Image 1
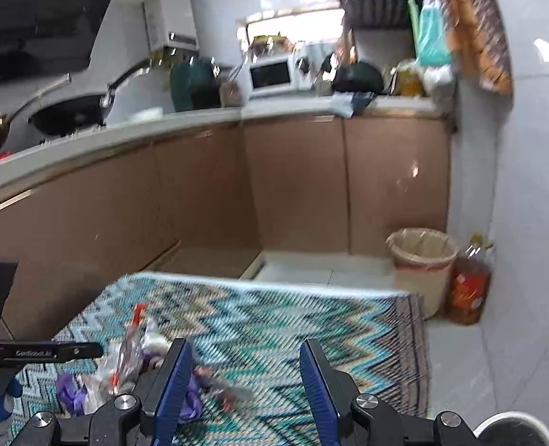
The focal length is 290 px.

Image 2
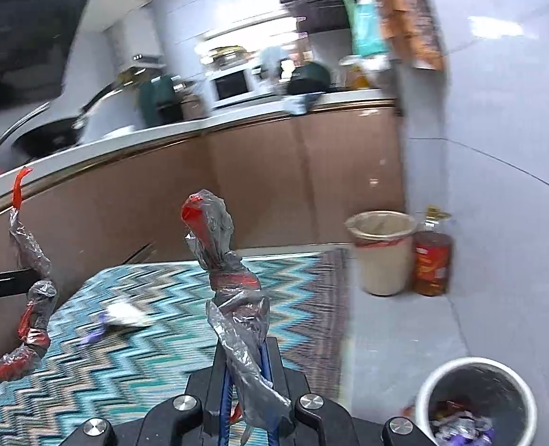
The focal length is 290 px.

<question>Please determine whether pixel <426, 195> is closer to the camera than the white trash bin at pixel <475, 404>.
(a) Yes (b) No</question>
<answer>(b)</answer>
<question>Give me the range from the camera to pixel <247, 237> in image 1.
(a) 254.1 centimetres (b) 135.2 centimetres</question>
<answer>(b)</answer>
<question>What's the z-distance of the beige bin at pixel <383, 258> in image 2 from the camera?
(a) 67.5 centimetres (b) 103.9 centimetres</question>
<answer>(b)</answer>
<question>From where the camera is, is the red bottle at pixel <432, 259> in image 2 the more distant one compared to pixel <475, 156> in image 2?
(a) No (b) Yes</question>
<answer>(b)</answer>
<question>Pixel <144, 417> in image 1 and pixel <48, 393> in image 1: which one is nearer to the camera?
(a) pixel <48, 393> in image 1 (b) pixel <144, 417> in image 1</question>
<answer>(b)</answer>
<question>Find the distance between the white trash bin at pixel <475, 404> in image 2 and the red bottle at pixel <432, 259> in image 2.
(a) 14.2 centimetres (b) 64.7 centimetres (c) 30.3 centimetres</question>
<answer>(b)</answer>
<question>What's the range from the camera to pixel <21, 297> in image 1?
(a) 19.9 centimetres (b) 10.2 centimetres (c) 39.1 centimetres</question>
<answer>(c)</answer>
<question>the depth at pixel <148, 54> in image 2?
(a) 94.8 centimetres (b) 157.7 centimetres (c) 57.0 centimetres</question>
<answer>(b)</answer>
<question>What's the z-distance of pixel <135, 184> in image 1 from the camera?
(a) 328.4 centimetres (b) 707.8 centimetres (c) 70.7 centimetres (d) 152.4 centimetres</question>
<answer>(c)</answer>
